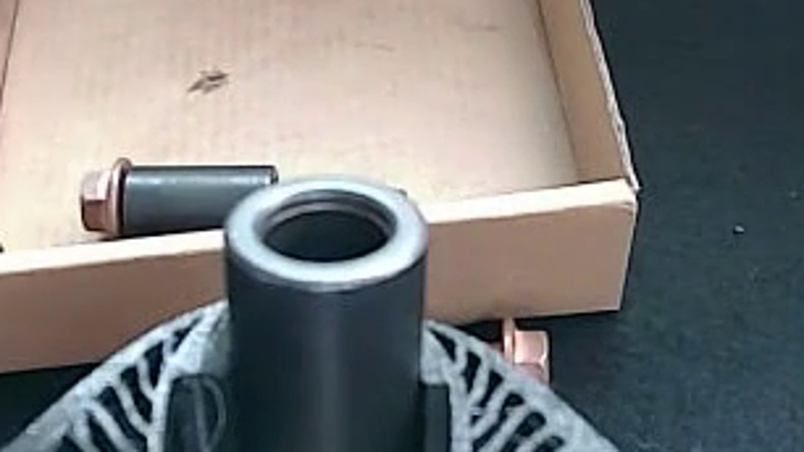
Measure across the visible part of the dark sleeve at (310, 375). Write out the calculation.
True size ≈ 1.8 cm
Edges: (232, 375), (419, 375)
Apparent size = 419 − 232 = 187 px
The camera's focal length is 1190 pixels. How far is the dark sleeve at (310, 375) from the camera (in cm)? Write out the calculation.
Distance = focal length × true size / apparent size = 1190 × 1.8 / 187 = 11.5 cm
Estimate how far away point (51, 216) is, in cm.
29.3
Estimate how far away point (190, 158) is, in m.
0.302
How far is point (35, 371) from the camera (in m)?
0.269
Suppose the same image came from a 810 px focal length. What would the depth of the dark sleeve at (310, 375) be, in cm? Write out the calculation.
Distance = focal length × true size / apparent size = 810 × 1.8 / 187 = 7.8 cm
